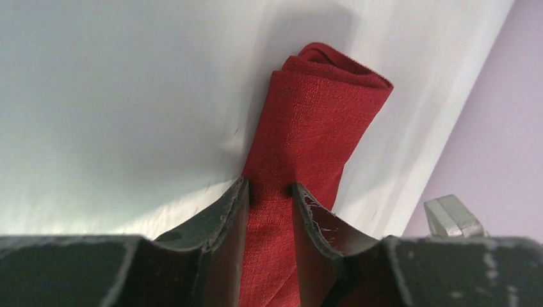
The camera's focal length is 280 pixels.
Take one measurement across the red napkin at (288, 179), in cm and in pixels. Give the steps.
True size ≈ 14.3 cm
Opposite edges: (240, 291), (343, 54)
Apparent size = sqrt((343 - 240)^2 + (291 - 54)^2) = 258 px
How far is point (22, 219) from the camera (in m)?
0.087
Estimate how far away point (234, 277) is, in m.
0.091
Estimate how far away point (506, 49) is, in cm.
55.7
